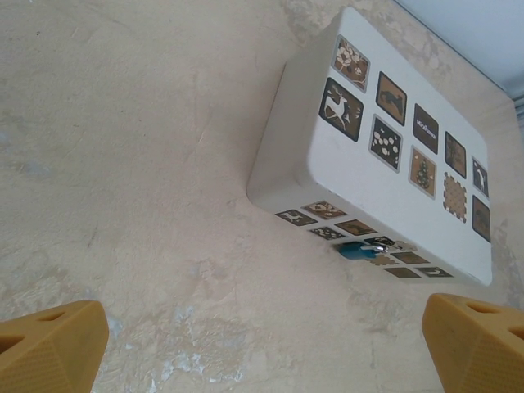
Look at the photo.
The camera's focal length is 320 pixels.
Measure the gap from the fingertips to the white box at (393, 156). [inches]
Around 8.2 inches, I'd say.
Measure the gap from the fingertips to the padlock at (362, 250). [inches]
Around 8.6 inches, I'd say.
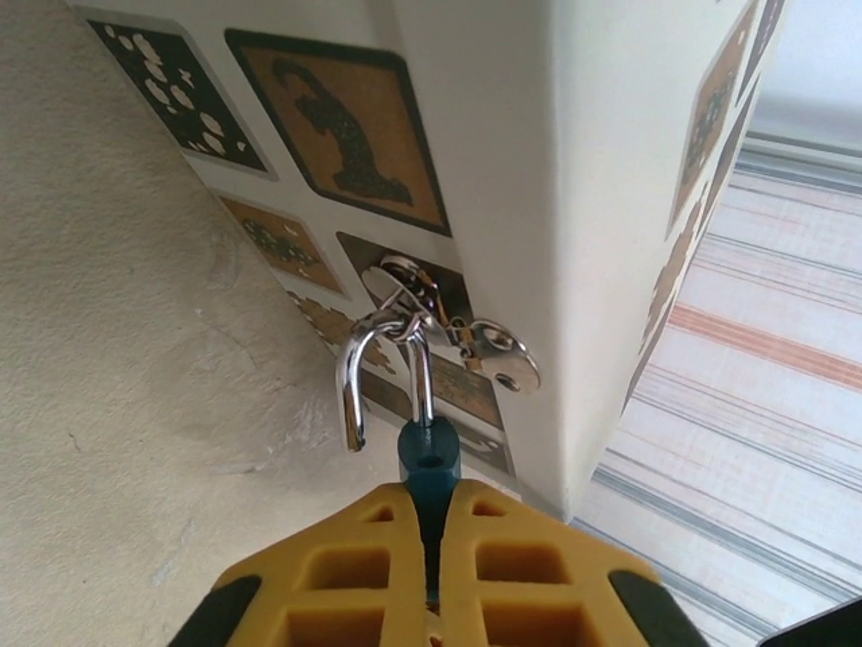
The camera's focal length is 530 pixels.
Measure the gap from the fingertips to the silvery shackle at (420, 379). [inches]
Around 0.9 inches, I'd say.
